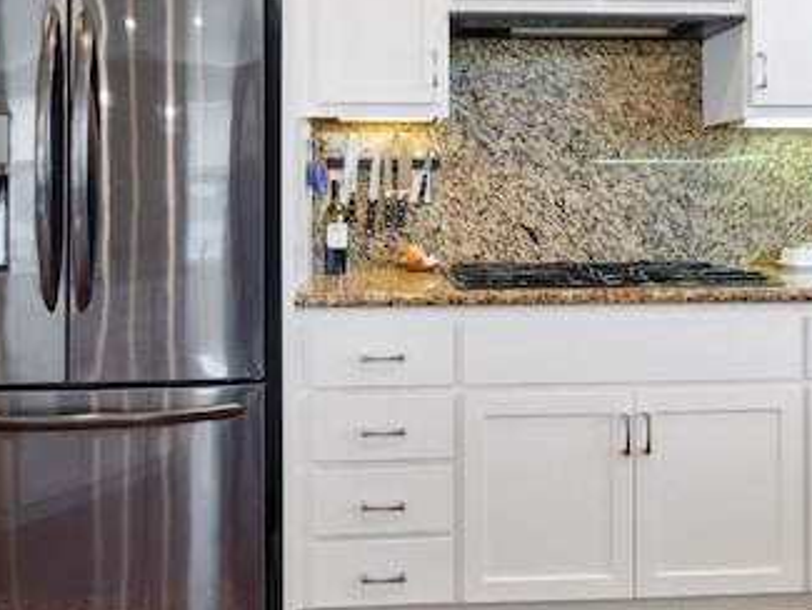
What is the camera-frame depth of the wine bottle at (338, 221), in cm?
275.4
